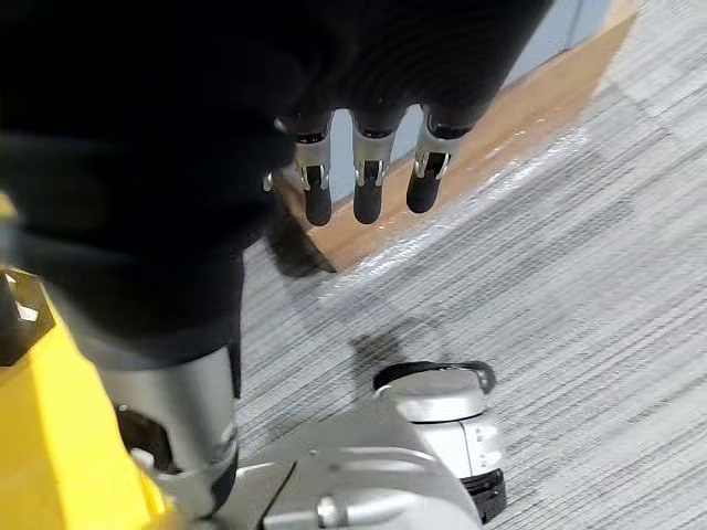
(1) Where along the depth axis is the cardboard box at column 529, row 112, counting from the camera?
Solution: The depth is 51.7cm.
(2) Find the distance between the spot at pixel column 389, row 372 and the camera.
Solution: About 53.6cm.
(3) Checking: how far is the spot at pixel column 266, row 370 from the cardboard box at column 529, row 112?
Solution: Around 59.9cm, point to point.
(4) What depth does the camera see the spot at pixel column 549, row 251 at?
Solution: About 53.3cm from the camera.
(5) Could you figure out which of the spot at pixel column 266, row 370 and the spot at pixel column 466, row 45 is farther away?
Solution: Looks like the spot at pixel column 266, row 370.
